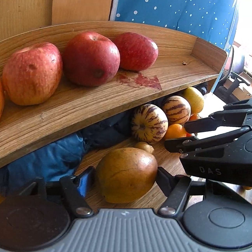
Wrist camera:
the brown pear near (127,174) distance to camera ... 11 cm
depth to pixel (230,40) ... 34 cm
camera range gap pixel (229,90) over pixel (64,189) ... 108 cm
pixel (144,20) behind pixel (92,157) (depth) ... 3 cm
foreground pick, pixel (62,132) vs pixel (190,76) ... Pixel (62,132)
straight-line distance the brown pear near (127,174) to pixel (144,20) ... 26 cm
